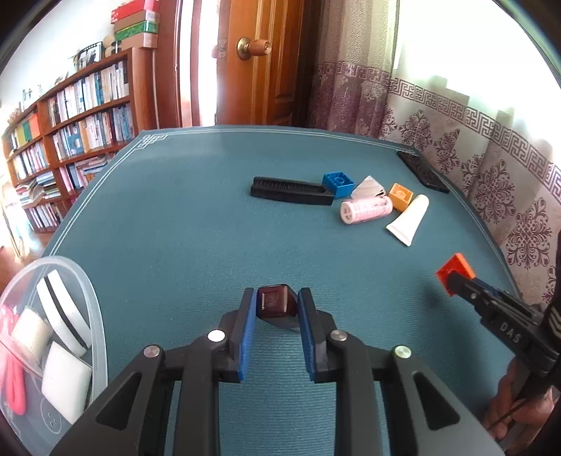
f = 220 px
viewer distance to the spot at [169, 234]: 211 mm
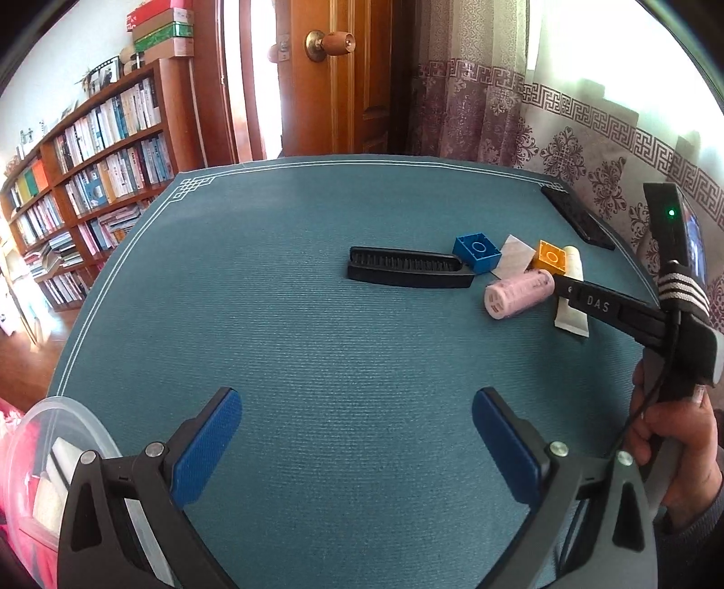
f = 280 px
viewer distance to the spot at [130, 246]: 268 mm
